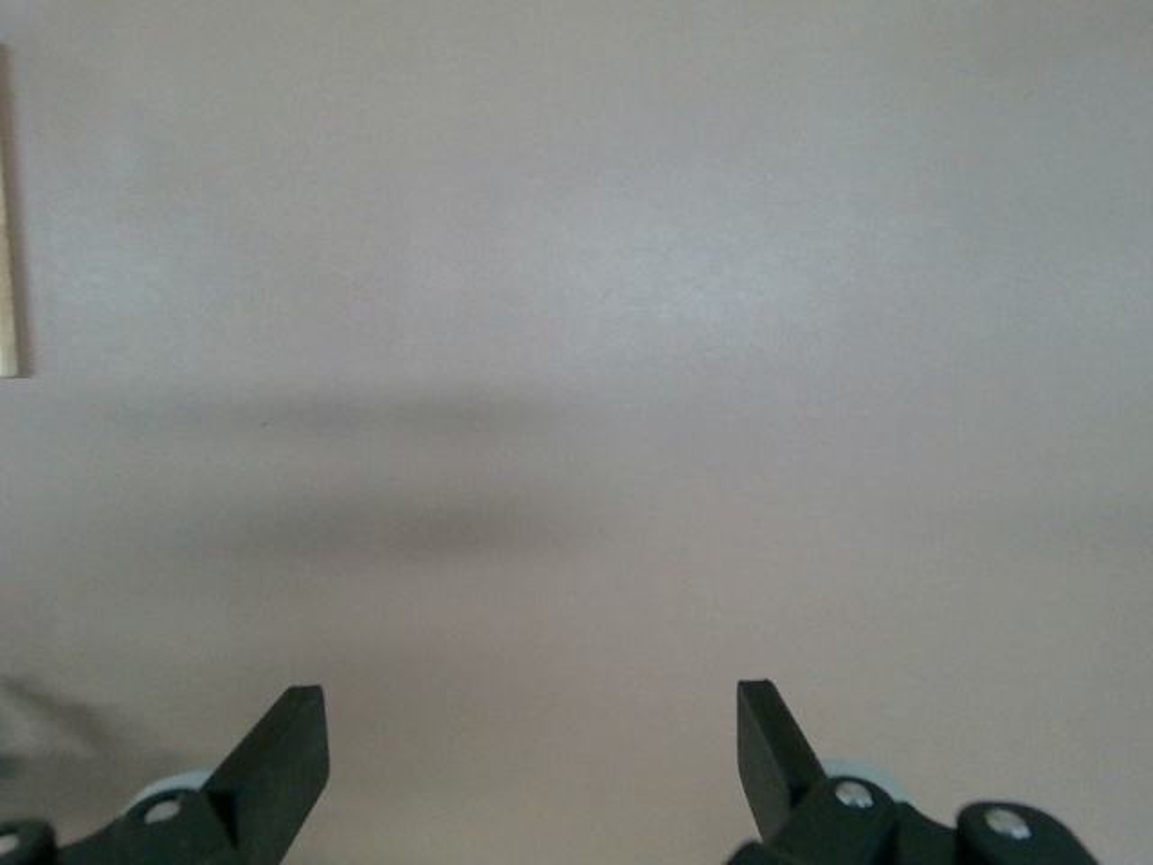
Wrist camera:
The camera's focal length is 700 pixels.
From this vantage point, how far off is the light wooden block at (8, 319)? ~52.1 cm
